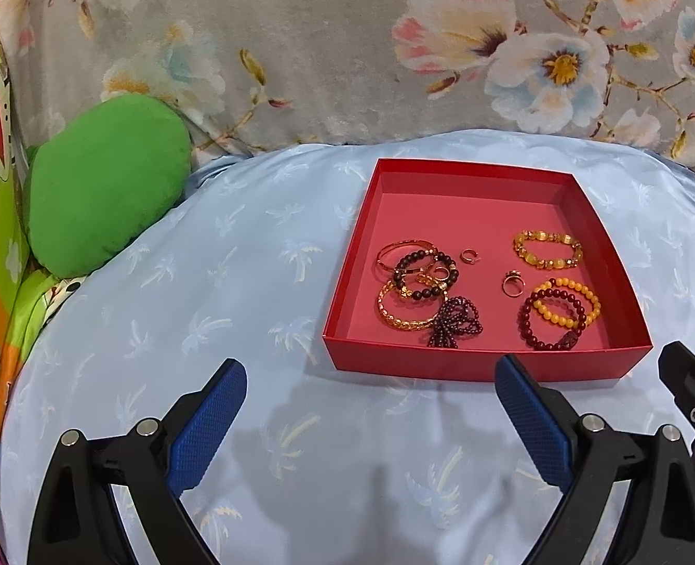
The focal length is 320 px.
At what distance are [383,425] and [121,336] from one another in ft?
0.93

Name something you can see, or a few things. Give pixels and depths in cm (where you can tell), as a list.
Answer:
- light blue palm-print cloth [243, 271]: 31.7 cm
- yellow bead bracelet [572, 303]
- amber bead bracelet [548, 250]
- floral grey blanket [315, 33]: 34.5 cm
- red tray [486, 363]: 18.7 cm
- dark red bead bracelet [548, 320]

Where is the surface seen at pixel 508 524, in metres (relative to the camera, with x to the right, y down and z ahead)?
(0.097, 0.155, 0.139)

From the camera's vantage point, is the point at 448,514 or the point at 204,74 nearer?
the point at 448,514

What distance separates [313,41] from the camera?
1.170 feet

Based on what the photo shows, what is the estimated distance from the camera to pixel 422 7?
0.967 ft

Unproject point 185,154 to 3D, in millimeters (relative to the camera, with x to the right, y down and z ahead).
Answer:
(-286, -218, 474)

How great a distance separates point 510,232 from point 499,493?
0.853 feet

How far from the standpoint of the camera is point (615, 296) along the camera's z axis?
0.20 metres

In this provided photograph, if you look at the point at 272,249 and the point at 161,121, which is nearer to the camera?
the point at 272,249

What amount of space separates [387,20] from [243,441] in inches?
19.53

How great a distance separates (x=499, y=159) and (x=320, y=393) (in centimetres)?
35.7

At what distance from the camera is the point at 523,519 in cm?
13.8

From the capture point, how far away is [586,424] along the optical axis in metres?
0.06

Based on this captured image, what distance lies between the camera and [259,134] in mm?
506

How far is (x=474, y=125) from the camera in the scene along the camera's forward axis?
45.3 cm

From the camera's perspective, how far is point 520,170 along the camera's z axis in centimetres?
31.3

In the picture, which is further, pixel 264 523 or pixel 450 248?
pixel 450 248
